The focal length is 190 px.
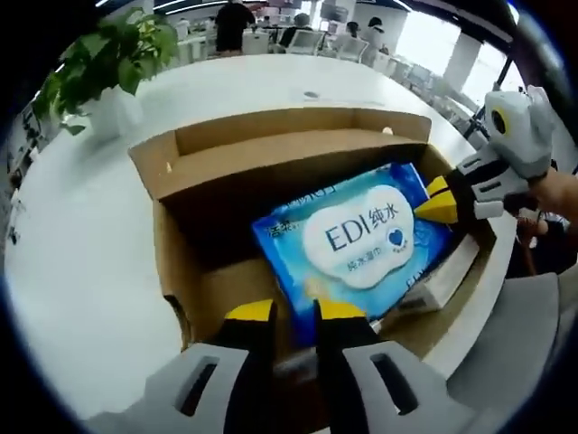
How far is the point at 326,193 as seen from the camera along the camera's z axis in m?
0.153

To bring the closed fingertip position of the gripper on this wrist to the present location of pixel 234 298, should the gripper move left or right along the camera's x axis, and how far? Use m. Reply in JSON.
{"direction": "left", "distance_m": 0.052}

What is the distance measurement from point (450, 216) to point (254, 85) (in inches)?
19.75

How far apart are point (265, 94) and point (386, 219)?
0.392 m

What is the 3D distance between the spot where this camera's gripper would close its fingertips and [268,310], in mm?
36

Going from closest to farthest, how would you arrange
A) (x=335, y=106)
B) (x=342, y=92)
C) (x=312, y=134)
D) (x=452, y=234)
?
(x=452, y=234)
(x=312, y=134)
(x=335, y=106)
(x=342, y=92)

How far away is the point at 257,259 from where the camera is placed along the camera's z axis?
17.5cm

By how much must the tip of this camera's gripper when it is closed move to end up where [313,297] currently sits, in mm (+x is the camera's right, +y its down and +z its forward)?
(15, 6, -1)

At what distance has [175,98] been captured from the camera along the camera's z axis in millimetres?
351

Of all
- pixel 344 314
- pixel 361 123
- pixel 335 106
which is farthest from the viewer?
pixel 335 106

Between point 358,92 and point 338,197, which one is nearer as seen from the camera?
point 338,197

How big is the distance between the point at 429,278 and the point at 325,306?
10.0 cm

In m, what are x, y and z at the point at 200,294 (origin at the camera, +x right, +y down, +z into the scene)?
(-0.073, 0.061, 0.125)

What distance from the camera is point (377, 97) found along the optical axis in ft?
1.618

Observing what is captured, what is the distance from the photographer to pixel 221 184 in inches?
4.61

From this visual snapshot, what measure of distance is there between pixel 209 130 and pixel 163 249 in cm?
19.1

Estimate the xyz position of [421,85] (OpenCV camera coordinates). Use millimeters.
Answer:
(2853, -2962, 2884)

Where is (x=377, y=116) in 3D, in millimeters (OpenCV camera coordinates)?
(133, -162, 261)

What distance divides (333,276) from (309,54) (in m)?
2.895

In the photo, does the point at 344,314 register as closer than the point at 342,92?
Yes

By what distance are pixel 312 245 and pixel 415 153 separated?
7.00 inches

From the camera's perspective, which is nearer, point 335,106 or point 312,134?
point 312,134

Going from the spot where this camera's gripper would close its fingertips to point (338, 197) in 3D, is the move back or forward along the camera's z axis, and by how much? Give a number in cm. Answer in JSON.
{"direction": "forward", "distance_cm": 3.0}

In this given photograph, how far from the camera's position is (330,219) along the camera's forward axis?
146 mm

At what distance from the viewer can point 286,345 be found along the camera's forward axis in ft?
0.433

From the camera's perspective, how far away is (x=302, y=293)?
124 mm

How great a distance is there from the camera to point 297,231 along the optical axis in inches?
5.55
